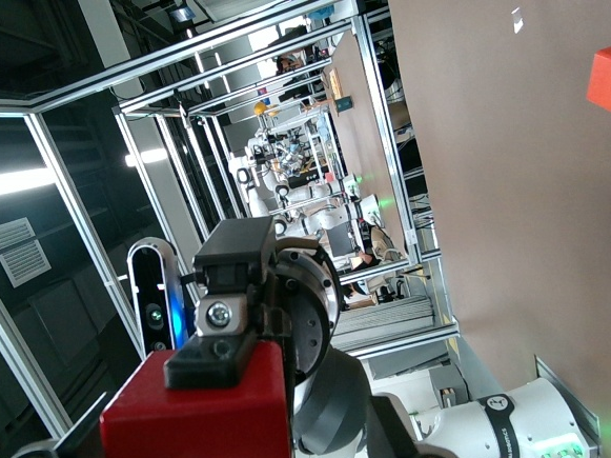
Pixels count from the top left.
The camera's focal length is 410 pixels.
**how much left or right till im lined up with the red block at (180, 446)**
Maybe 0.6 inches to the left.

